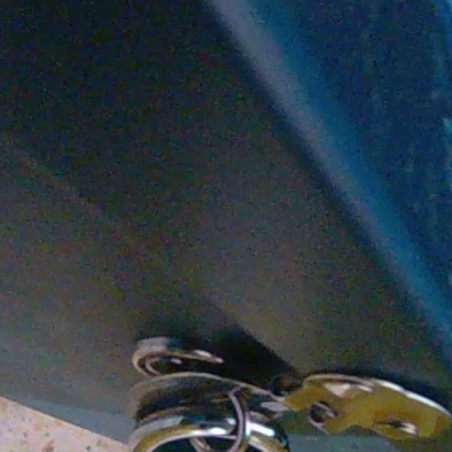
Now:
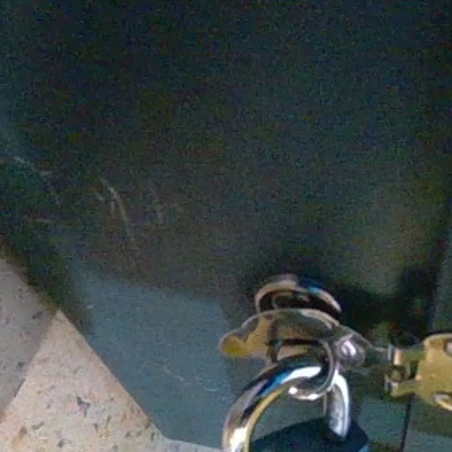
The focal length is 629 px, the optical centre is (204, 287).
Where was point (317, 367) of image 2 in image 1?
moved
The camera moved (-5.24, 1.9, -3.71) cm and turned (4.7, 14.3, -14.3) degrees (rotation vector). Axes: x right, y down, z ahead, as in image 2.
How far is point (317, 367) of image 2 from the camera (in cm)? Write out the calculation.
Match in image 1: it moved, so can't triangulate
Depth by eye ≈ 7.9 cm
